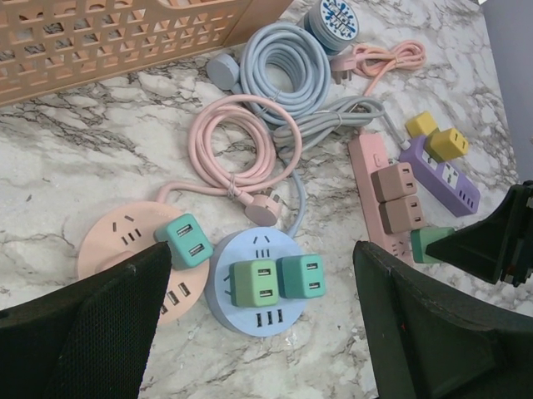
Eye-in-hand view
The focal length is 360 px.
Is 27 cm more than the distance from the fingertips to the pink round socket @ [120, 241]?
yes
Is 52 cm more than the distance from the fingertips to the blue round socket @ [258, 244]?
yes
